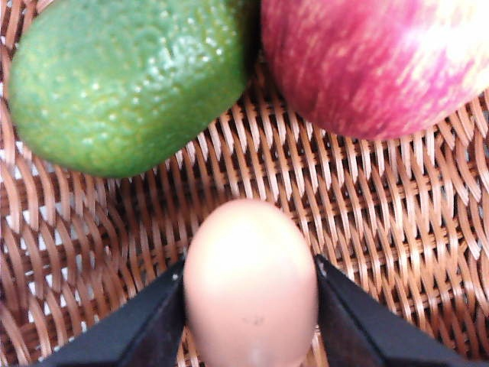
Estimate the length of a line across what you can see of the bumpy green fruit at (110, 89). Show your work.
Physical size ≈ 6.5 cm
Endpoints: (8, 89), (244, 89)
Size in the image = 244 - 8 = 236 px
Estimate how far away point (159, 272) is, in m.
0.137
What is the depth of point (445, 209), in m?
0.135
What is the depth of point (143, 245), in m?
0.137
